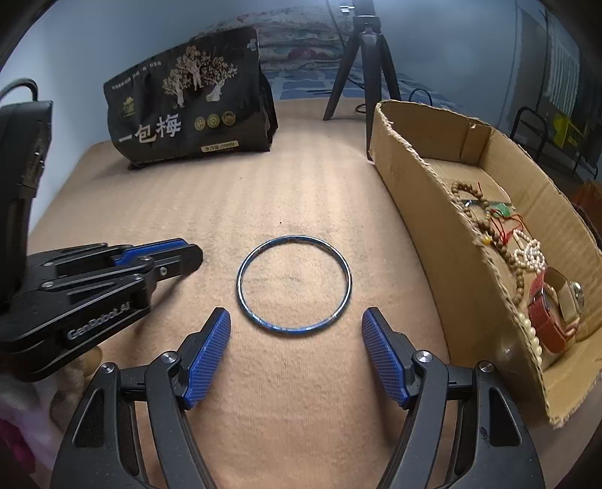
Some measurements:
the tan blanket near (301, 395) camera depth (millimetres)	97
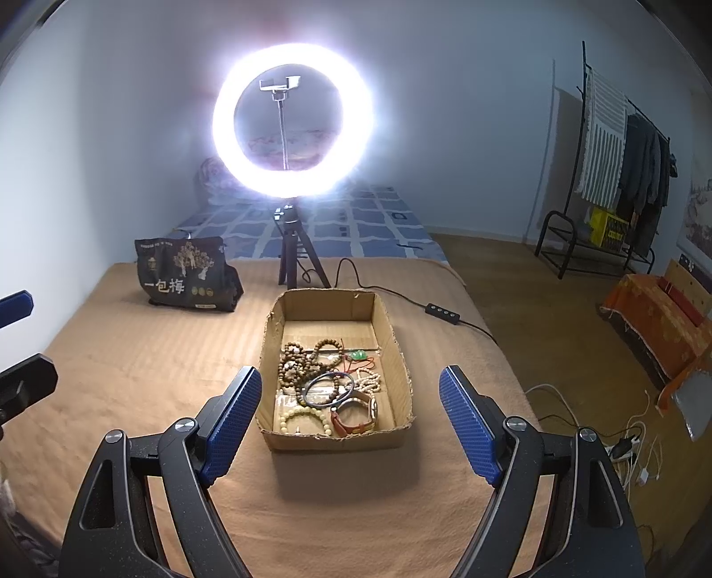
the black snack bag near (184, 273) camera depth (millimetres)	464
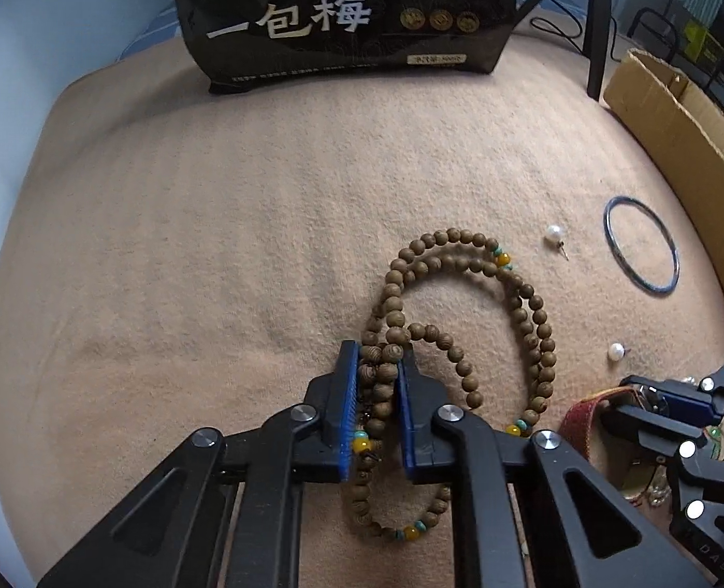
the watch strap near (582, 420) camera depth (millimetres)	95
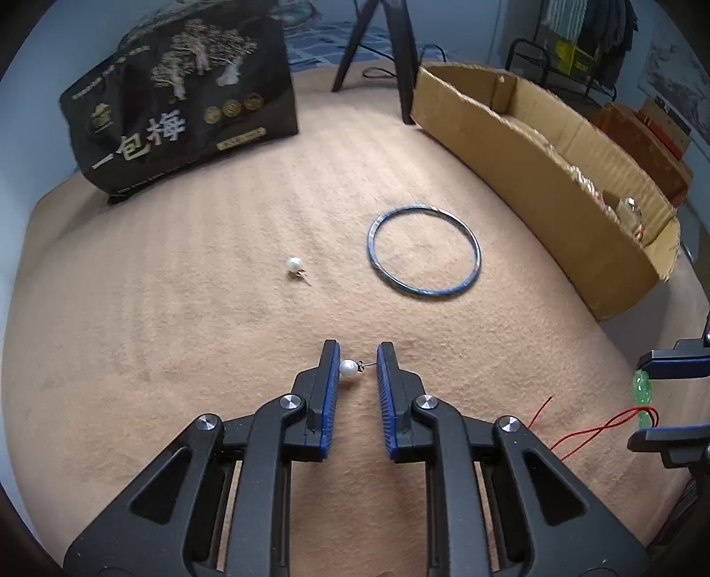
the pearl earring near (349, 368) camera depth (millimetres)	118
